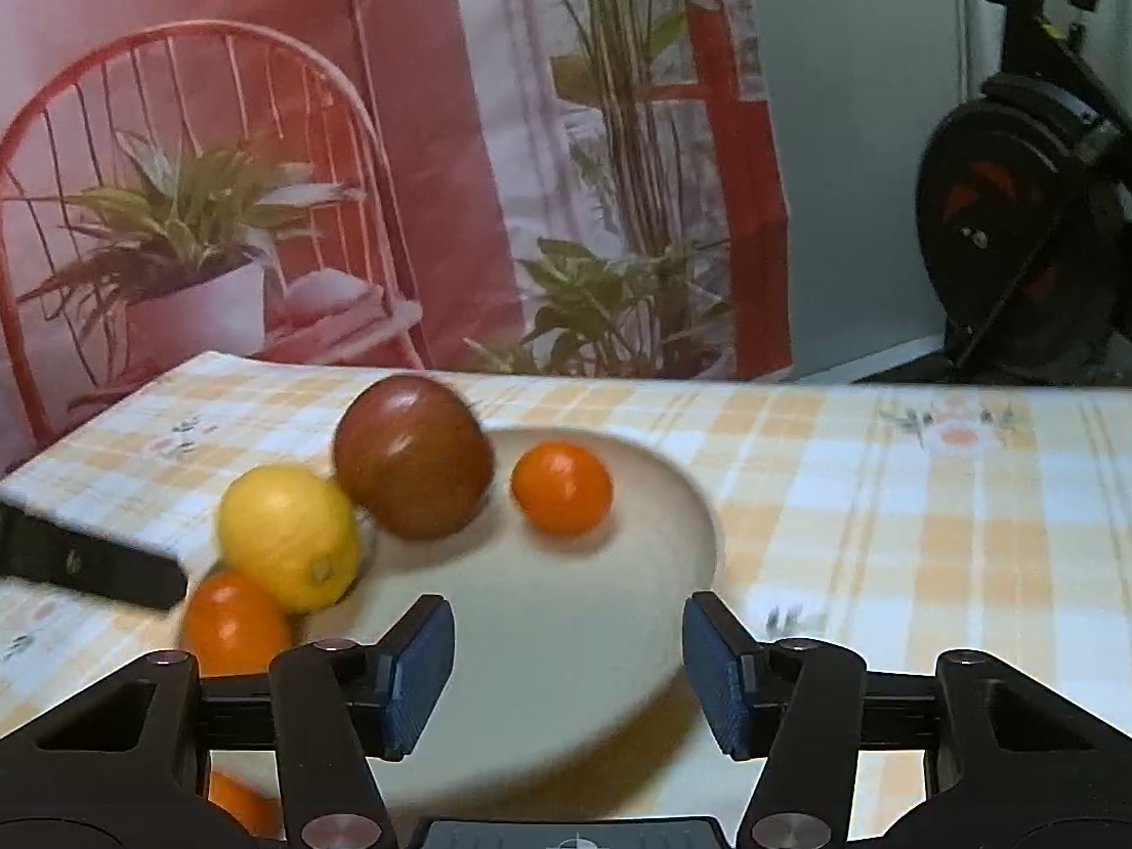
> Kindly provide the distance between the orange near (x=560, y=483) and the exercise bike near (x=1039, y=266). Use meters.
Around 1.084 m
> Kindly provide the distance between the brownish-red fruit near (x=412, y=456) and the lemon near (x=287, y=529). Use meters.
Around 0.054 m
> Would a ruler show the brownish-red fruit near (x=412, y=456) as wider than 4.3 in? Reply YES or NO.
NO
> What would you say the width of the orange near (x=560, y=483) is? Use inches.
Around 1.4 in
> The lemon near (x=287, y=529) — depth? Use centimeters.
Around 25.1 cm
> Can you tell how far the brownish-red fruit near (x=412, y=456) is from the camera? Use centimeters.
Around 27.9 cm
